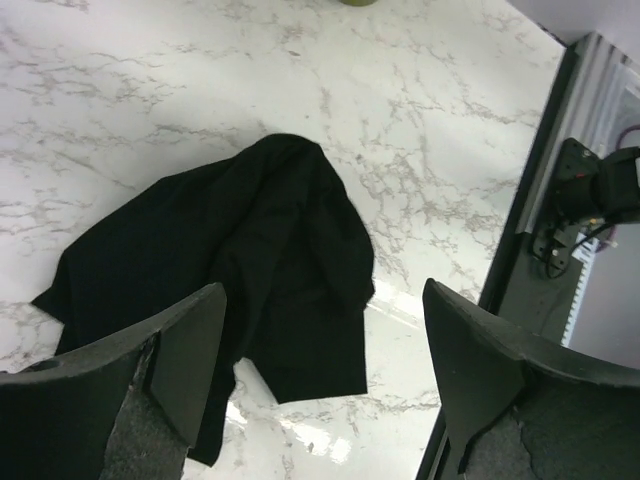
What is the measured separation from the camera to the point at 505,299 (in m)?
0.529

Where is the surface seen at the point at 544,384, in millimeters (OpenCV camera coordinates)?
(37, 24, 66)

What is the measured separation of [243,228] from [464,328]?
309 millimetres

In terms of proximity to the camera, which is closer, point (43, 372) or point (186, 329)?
point (43, 372)

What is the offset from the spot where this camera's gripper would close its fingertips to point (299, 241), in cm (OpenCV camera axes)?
(-2.7, -1.9, 27.8)

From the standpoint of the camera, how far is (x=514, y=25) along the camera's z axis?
59.5 centimetres

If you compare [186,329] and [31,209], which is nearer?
[186,329]

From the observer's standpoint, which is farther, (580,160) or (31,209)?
(580,160)

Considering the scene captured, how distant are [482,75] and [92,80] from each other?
50.2 centimetres

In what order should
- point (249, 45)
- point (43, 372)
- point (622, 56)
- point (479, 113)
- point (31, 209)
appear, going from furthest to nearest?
point (622, 56)
point (479, 113)
point (249, 45)
point (31, 209)
point (43, 372)

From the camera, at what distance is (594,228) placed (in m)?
0.598

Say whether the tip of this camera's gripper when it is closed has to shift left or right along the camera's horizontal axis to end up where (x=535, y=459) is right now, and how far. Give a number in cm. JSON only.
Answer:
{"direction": "right", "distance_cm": 4.0}

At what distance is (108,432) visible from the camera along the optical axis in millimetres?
71

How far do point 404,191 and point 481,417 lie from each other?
428 mm

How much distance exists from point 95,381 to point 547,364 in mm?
82

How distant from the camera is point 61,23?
40.1cm

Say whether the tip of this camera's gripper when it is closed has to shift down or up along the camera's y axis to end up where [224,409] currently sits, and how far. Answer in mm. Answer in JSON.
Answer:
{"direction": "down", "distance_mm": 148}

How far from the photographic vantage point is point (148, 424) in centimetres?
8.7

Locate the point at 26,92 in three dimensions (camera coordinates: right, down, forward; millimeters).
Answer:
(-297, -148, 385)

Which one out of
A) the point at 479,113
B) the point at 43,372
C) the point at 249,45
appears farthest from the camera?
the point at 479,113

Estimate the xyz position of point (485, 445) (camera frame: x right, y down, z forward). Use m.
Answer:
(0.037, 0.048, 0.091)

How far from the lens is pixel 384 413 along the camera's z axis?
46.3 centimetres

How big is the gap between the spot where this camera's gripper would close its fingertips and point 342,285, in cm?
30.0

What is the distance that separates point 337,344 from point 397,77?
35.3 cm

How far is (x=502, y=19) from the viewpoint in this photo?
1.931 ft

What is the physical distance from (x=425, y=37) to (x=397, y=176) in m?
0.209

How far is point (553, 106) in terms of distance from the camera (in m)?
0.604
